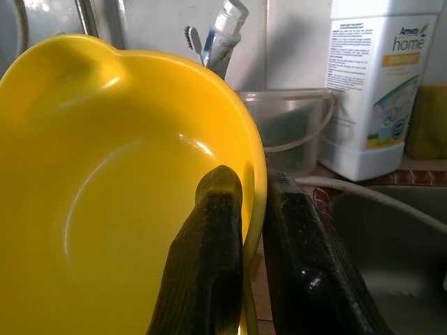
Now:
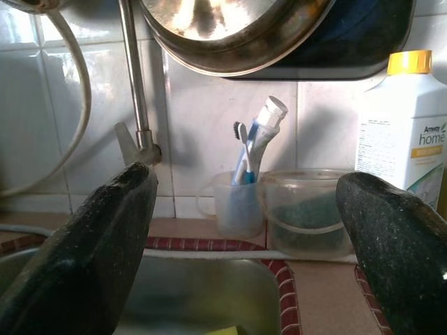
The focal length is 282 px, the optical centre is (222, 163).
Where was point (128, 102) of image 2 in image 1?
[75, 12]
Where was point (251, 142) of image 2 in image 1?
[207, 53]
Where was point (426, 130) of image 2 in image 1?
[402, 32]
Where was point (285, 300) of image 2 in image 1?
hidden
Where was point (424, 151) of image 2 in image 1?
[398, 58]
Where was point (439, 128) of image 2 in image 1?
[418, 30]
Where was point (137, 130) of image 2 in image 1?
hidden
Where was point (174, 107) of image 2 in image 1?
[128, 18]
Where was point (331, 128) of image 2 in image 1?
[304, 41]
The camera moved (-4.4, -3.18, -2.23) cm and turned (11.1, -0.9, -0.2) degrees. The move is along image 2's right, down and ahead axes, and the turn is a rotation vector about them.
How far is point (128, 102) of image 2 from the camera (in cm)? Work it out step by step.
Same point in image 1: (75, 12)
Lens distortion: small
Without the rotation = (75, 12) rotated by (-11.1, 0.9, 0.2) degrees = (92, 77)
Parallax in x = 92 − 128 = -36 px
Pixels from centre = 92 − 222 = -130 px
Depth = (focal length × move right − pixels from centre × move ahead) / parallax = (282 × (-4.4) − (-130) × (-2.23)) / (-36) = (-1240.8 − 289.9) / (-36) = -1530.7 / (-36) = 42.5 cm
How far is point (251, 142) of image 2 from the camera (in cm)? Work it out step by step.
Same point in image 1: (207, 53)
Lens distortion: small
Without the rotation = (207, 53) rotated by (-11.1, 0.9, 0.2) degrees = (212, 112)
Parallax in x = 212 − 251 = -39 px
Pixels from centre = 212 − 222 = -10 px
Depth = (focal length × move right − pixels from centre × move ahead) / parallax = (282 × (-4.4) − (-10) × (-2.23)) / (-39) = (-1240.8 − 22.3) / (-39) = -1263.1 / (-39) = 32.4 cm
